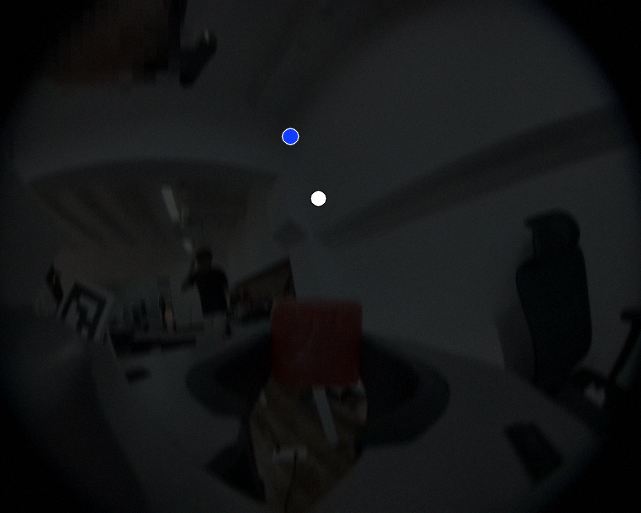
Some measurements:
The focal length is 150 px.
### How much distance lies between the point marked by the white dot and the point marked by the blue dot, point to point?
0.97 metres.

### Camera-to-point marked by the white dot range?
1.13 metres.

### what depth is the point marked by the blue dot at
1.40 metres.

